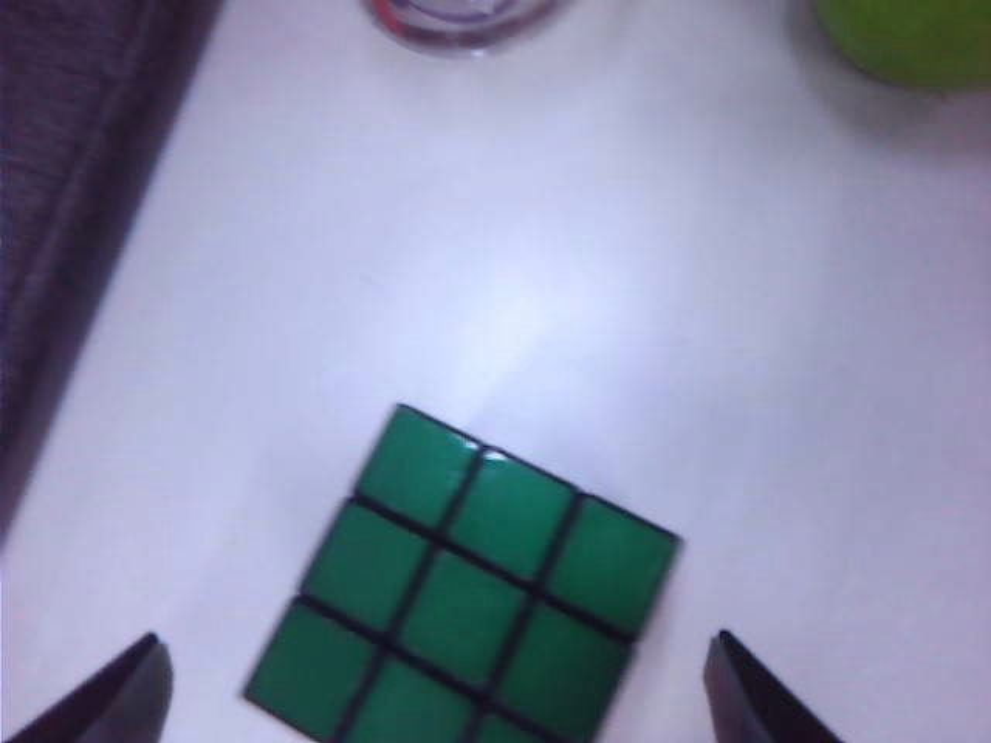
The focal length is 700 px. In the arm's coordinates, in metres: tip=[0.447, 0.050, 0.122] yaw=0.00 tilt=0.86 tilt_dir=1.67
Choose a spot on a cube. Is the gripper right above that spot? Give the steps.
Cube: pixel (507, 519)
Where the gripper would land: (472, 632)
Offset right in the image ≈ 0.006 m
Offset up in the image ≈ 0.019 m
Image right, in the arm's axes = (cos(yaw), sin(yaw)) = (cos(0.00), sin(0.00)) = (1.000, 0.000)
Image up, in the arm's axes = (-sin(yaw), cos(yaw)) = (0.000, 1.000)
Move = offset right * image right + offset up * image up = 0.006 * (1.000, 0.000) + 0.019 * (0.000, 1.000) = (0.006, 0.019) m
Target = tip + move = (0.447, 0.050) + (0.006, 0.019) = (0.453, 0.069) m
Length of the move = sqrt(0.006^2 + 0.019^2) = 0.01992 m
Lined up (within 0.02 m)? 0.01992 < 0.02, so yes
